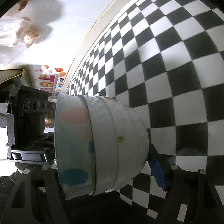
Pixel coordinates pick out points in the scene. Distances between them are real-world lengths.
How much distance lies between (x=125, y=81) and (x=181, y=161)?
182mm

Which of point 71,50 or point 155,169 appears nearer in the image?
point 155,169

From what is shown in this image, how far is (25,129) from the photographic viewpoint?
120 millimetres

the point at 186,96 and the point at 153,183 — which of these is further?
the point at 153,183

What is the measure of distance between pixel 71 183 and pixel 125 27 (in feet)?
1.07

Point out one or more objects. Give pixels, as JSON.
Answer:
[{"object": "plastic bag", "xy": [11, 32]}]

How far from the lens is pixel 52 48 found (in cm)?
41.4

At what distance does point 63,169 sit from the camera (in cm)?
5.9

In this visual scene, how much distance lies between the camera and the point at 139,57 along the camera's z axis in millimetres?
182

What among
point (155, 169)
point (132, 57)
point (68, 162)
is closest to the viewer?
point (68, 162)

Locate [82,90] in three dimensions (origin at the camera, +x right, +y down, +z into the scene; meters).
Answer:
(-0.137, -0.099, 0.472)

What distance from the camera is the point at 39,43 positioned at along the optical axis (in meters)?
0.34

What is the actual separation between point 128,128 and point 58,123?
0.06 meters

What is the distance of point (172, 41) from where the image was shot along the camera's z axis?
0.12 meters

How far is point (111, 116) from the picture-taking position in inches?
3.55

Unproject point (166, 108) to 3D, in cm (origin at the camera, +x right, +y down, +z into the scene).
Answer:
(7.7, -0.6, 13.8)

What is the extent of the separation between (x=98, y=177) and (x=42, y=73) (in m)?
0.81

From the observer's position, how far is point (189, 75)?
106 mm
